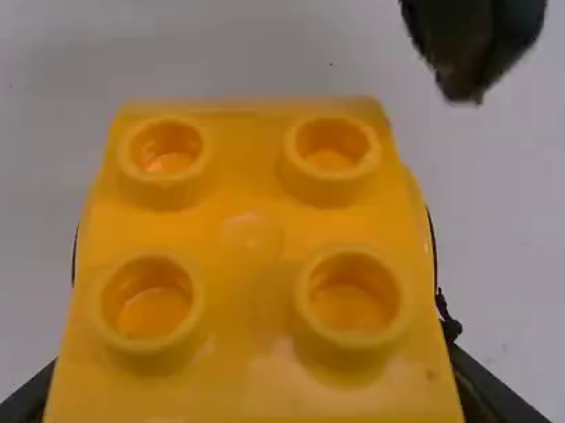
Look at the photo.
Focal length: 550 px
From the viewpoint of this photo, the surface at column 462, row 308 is 11.3 cm away.
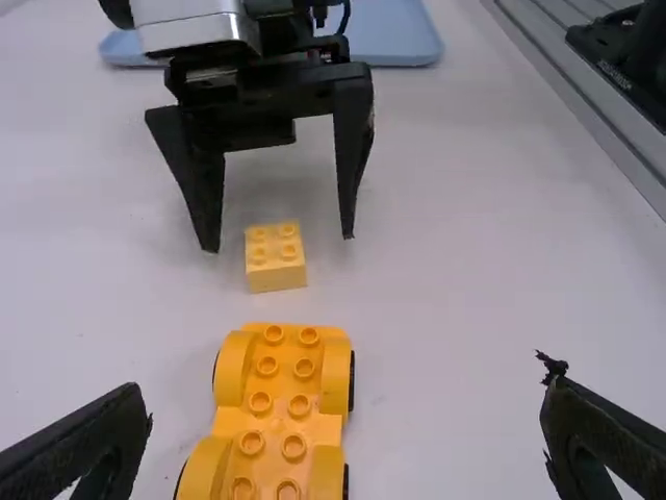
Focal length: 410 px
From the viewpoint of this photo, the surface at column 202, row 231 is 22.1 cm away.
